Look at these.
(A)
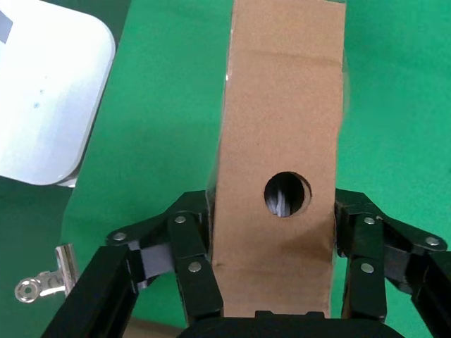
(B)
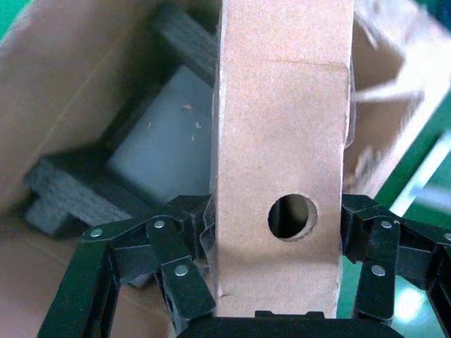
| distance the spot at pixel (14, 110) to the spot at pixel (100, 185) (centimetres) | 15.2 |
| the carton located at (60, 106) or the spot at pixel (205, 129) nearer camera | carton located at (60, 106) |
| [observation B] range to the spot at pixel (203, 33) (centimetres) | 40.1 |
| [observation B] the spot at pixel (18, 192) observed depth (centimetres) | 43.3 |
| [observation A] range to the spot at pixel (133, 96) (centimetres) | 41.6 |
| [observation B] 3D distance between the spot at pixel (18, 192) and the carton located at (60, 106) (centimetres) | 13.4 |
